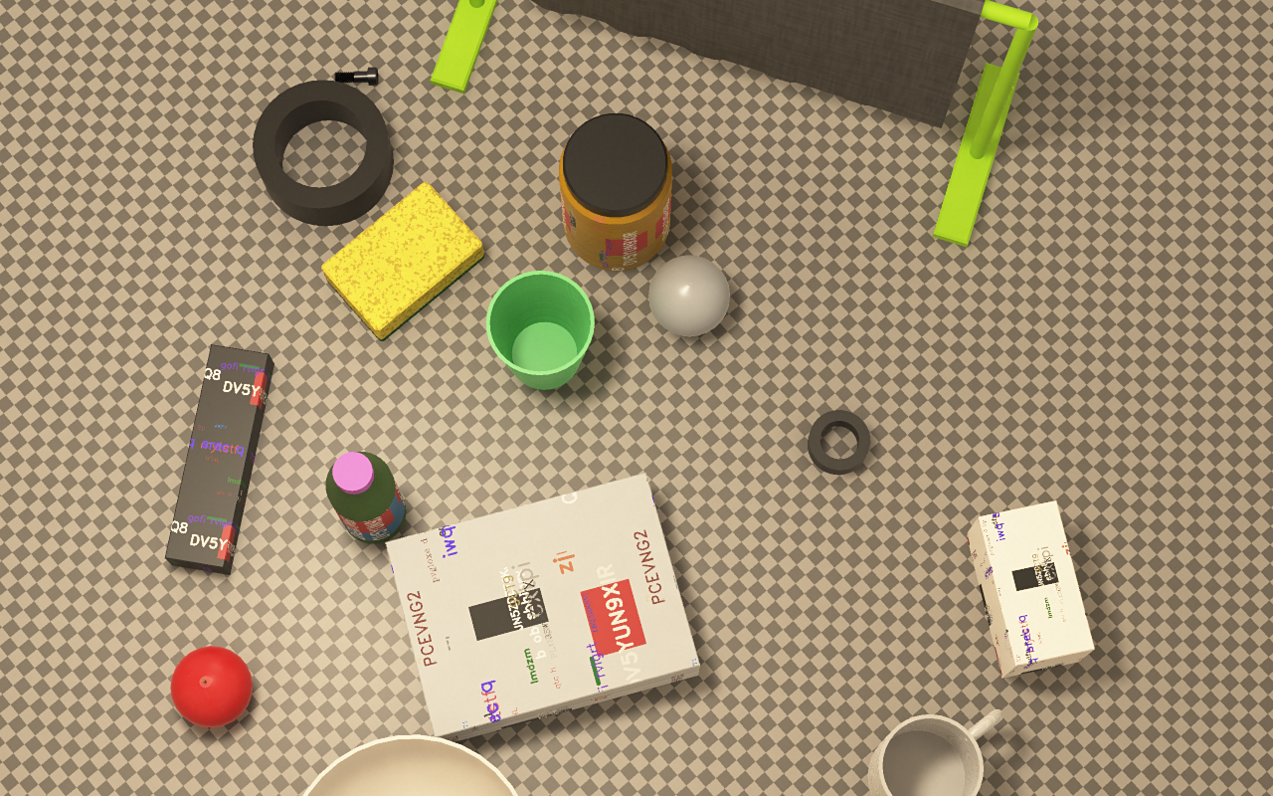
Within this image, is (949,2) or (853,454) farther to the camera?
(853,454)

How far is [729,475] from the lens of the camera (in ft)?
6.636

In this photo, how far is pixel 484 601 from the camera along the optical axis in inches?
76.21

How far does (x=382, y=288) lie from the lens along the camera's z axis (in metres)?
2.022

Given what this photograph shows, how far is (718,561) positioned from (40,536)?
55.2cm

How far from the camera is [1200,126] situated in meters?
2.095

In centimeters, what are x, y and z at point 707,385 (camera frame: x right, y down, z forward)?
(5.9, -1.0, 204.1)

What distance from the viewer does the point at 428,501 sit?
201.7 cm

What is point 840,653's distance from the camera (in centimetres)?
198.8

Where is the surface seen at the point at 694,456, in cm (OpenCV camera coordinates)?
(4.8, 4.8, 202.6)

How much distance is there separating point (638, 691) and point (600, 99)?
0.504 meters

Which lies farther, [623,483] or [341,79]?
[341,79]

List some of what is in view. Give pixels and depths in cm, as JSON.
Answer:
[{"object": "ball", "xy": [689, 296], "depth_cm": 199.1}, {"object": "bottle", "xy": [366, 497], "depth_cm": 188.2}]

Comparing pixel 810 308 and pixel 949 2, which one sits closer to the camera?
pixel 949 2

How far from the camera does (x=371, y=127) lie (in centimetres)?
204.4

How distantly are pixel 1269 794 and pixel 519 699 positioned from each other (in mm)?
600

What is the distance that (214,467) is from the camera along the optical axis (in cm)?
198.9

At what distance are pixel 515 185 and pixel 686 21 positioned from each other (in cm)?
21.7
